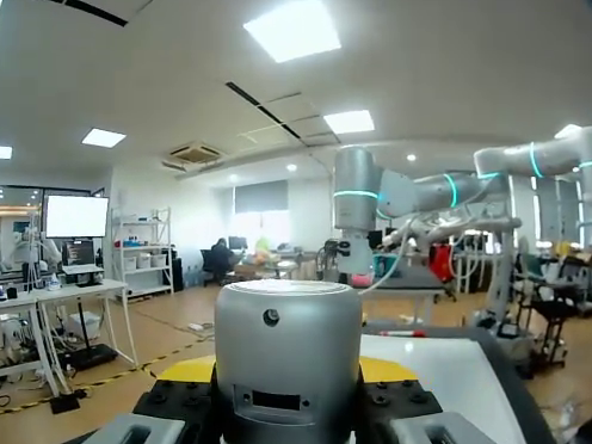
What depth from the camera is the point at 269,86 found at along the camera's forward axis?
94.27 inches

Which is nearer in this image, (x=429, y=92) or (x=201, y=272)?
(x=429, y=92)

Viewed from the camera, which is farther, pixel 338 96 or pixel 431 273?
pixel 338 96

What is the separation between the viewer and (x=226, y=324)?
0.245ft

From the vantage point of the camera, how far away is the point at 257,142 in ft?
12.932

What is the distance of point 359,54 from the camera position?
185.5cm

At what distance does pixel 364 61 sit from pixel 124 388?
3.361 metres

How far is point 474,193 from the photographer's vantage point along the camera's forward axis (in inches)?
22.93

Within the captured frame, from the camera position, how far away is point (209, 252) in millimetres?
5421

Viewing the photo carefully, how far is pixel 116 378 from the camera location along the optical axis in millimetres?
1300

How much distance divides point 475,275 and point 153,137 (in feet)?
19.378

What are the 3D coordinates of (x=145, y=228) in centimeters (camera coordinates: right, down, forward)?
(-296.8, 6.0, 435.4)

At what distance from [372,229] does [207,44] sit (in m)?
2.061

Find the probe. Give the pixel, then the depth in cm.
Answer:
(289, 386), 6.4 cm

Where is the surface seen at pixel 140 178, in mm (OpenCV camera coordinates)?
(-3114, -960, 4359)

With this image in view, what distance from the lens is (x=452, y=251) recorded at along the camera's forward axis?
11.927ft

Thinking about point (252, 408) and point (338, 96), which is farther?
point (338, 96)

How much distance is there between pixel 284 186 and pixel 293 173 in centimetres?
35.9
